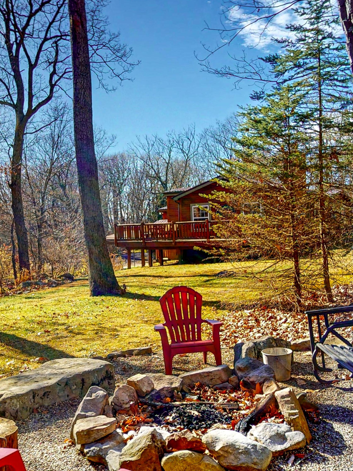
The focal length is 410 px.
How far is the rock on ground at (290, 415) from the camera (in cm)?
298.8
